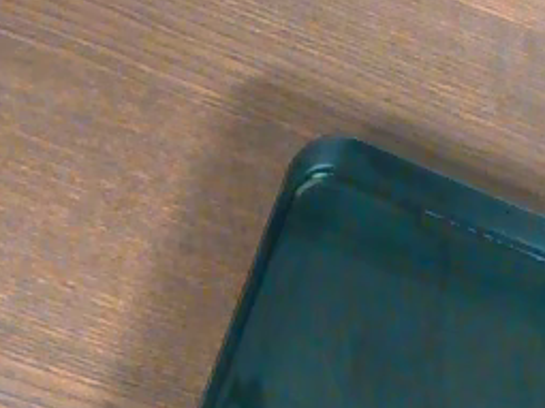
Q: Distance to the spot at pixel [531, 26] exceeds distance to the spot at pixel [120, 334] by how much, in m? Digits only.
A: 0.065
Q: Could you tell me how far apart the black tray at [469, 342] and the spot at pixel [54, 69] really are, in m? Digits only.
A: 0.240
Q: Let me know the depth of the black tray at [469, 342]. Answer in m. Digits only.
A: 0.331
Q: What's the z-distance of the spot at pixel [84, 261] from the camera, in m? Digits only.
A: 0.320
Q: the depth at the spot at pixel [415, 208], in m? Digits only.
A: 0.341
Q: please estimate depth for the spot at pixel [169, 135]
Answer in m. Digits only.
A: 0.340
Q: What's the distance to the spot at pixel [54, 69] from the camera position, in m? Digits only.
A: 0.340
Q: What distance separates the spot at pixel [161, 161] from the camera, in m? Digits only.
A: 0.336
